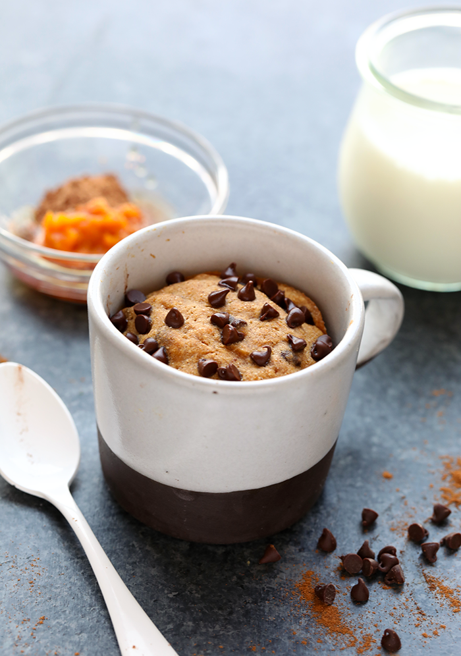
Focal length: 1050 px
Input: For this image, determine the depth of the mug handle located at (x=378, y=313). Measure in cm. Leave out the unit.
Output: 36.4
Input: How much distance lies between the ceramic mug located at (x=224, y=421) and the mug handle located at (x=378, y=313), point to point (cm)? Leave out the unit.
Output: 9.5
Input: Would a ruler show the ceramic mug as wider than 4 cm? Reply YES or NO.
Output: YES.
Input: What is the distance between the camera and the ceramic mug (cm)? Leave out the unit.
Output: 29.1
